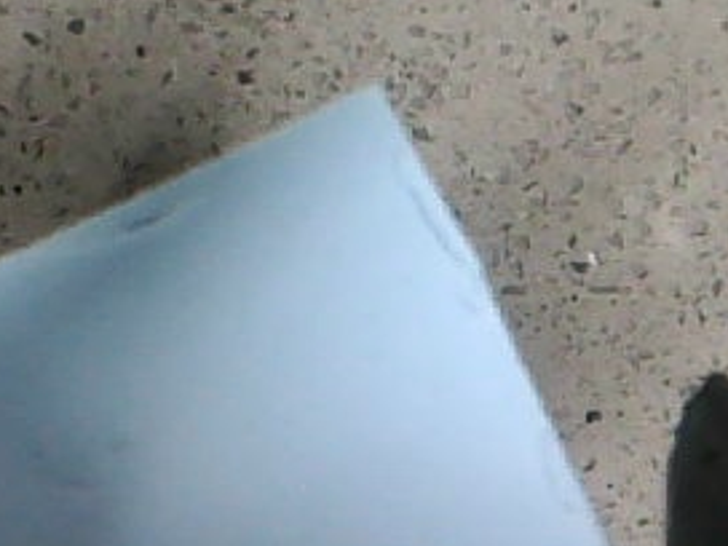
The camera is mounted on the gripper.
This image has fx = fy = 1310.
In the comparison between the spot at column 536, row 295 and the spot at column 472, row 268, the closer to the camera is the spot at column 472, row 268.
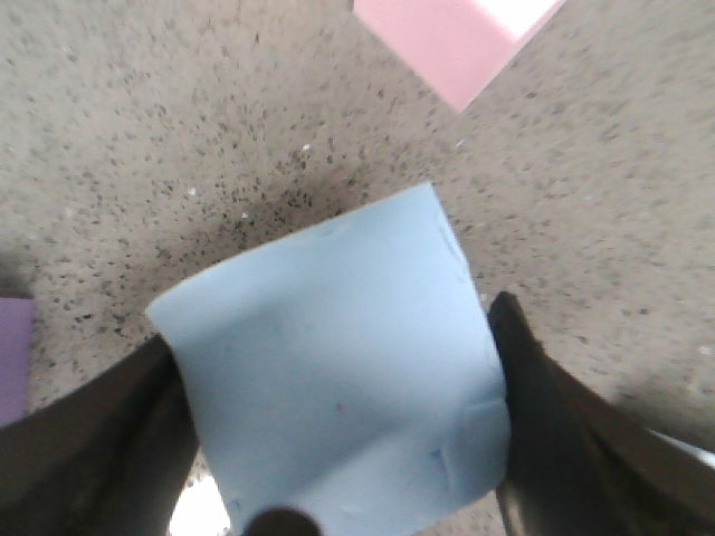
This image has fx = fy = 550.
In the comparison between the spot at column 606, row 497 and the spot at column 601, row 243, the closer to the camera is the spot at column 606, row 497.
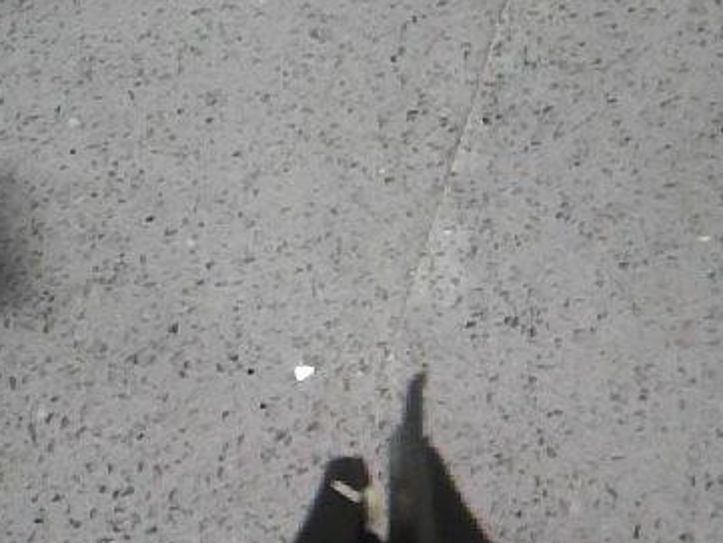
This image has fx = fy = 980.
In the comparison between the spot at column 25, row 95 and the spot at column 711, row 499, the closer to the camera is the spot at column 711, row 499.
